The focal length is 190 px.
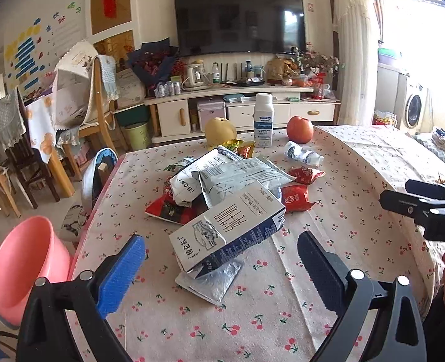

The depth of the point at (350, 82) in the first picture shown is 132 centimeters.
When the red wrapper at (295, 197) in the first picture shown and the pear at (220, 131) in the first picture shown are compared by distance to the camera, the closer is the red wrapper.
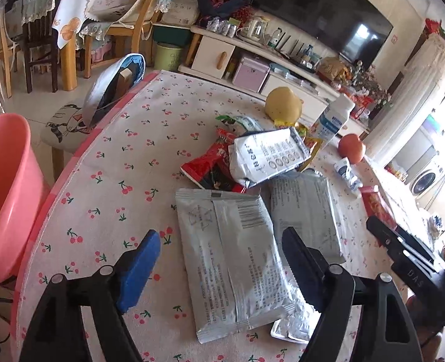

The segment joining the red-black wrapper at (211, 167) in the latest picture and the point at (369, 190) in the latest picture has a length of 19 centimeters.
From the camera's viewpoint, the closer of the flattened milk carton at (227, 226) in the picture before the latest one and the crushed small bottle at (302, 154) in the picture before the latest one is the flattened milk carton.
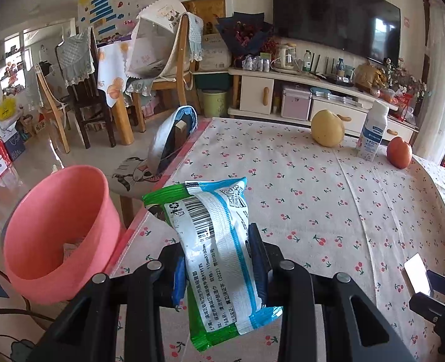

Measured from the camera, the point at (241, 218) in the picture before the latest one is 18 centimeters away.
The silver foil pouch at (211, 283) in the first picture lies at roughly 19 centimeters from the camera.
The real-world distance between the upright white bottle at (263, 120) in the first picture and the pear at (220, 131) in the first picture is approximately 11 centimeters.
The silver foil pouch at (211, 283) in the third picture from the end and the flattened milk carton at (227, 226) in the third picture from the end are 7 centimeters apart.
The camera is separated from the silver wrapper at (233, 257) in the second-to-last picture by 16 centimeters.
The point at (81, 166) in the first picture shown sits 139 centimeters from the camera.
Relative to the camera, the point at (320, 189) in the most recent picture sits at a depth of 27 centimeters.
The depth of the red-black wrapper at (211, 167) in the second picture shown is 21 centimeters.
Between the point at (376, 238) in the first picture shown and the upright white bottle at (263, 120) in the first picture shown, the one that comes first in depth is the point at (376, 238) in the first picture shown.
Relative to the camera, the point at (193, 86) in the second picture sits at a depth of 36 centimeters.
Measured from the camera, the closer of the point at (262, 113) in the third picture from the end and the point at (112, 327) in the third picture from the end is the point at (112, 327) in the third picture from the end.
